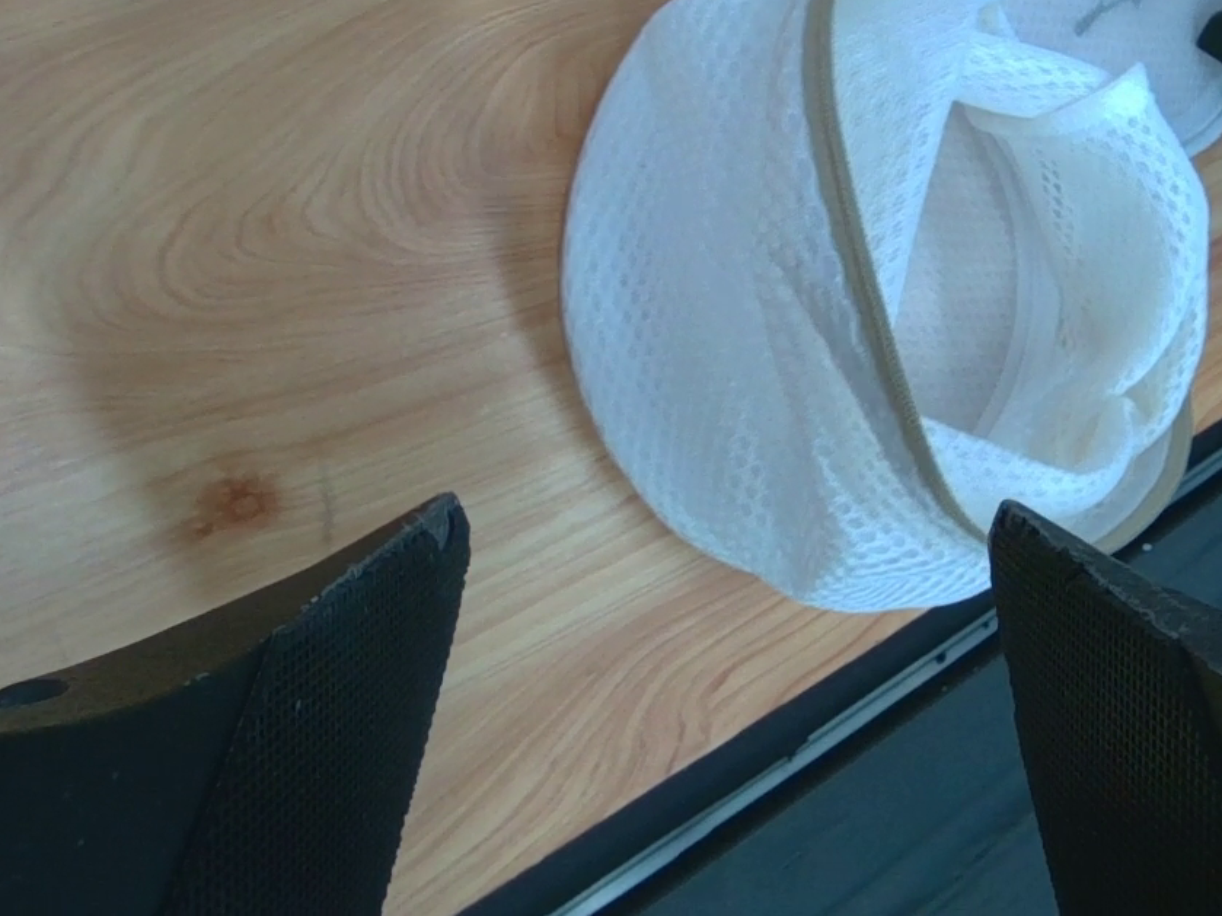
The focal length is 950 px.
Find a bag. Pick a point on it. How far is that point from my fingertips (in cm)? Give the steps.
Where the fingertips would meet: at (725, 521), depth ≈ 14.9 cm
Bag: at (887, 233), depth ≈ 18.4 cm
Ahead = object depth - fingertip depth = 18.4 - 14.9 = 3.5 cm
Right of the fingertips ≈ 3.2 cm
Down from the fingertips ≈ -5.2 cm
Total distance = sqrt(ahead^2 + right^2 + down^2) = sqrt(3.5^2 + 3.2^2 + (-5.2)^2) = 7.0 cm
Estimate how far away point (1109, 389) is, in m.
0.235
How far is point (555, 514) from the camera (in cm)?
23.5
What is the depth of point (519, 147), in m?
0.223
